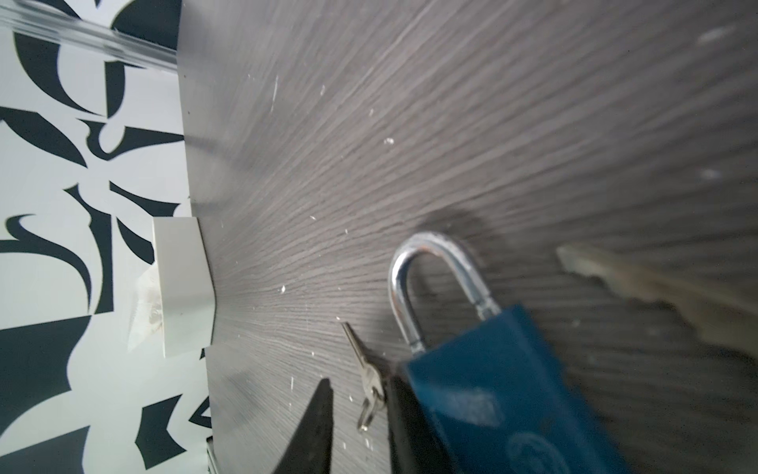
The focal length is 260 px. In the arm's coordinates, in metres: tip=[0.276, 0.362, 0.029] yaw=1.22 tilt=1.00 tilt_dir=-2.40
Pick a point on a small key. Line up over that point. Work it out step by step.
Small key: pixel (360, 360)
Going straight down, the gripper lands at: (381, 381)
Gap right in the picture: about -0.014 m
Gap up in the picture: about 0.002 m
Picture right, in the arm's axes = (cos(yaw), sin(yaw)) = (cos(1.22), sin(1.22)) = (0.344, 0.939)
Picture up, in the arm's axes = (-sin(yaw), cos(yaw)) = (-0.939, 0.344)
Move = gap right * picture right + gap up * picture up = -0.014 * (0.344, 0.939) + 0.002 * (-0.939, 0.344) = (-0.007, -0.012) m
Goal = tip + move = (0.276, 0.362) + (-0.007, -0.012) = (0.269, 0.350) m
Distance to move = sqrt((-0.007)^2 + (-0.012)^2) = 0.014 m
Lined up already (within 0.02 m)? 0.014 < 0.02, so yes
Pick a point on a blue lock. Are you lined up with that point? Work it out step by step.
Blue lock: pixel (492, 390)
Going straight down, the gripper lands at: (381, 381)
Gap right in the picture: about 0.046 m
Gap up in the picture: about 0.024 m, ignoring height (the point only appears below the landing spot because of the viewpoint)
Picture right, in the arm's axes = (cos(yaw), sin(yaw)) = (cos(1.22), sin(1.22)) = (0.344, 0.939)
Picture up, in the arm's axes = (-sin(yaw), cos(yaw)) = (-0.939, 0.344)
Move = gap right * picture right + gap up * picture up = 0.046 * (0.344, 0.939) + 0.024 * (-0.939, 0.344) = (-0.007, 0.051) m
Goal = tip + move = (0.276, 0.362) + (-0.007, 0.051) = (0.269, 0.413) m
Distance to move = sqrt((-0.007)^2 + 0.051^2) = 0.051 m
Lined up (within 0.02 m)? 0.051 >= 0.02, so no
